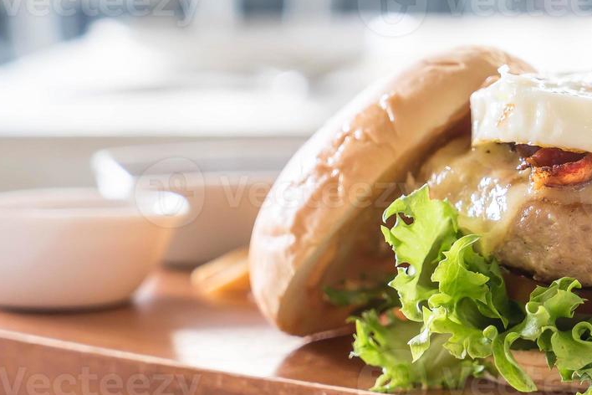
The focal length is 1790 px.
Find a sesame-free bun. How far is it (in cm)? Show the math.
Pixel: (358, 187)
Endpoints: (262, 312), (463, 47)
Apparent size = √((463 - 262)² + (312 - 47)²) = 333 px
Real size ≈ 8.7 cm
Depth = focal length · real size / apparent size = 1790 · 8.7 / 333 = 46.8 cm
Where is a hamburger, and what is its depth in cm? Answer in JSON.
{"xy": [584, 235], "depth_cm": 43.5}
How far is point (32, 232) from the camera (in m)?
0.528
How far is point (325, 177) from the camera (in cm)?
46.3
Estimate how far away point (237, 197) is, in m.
0.609
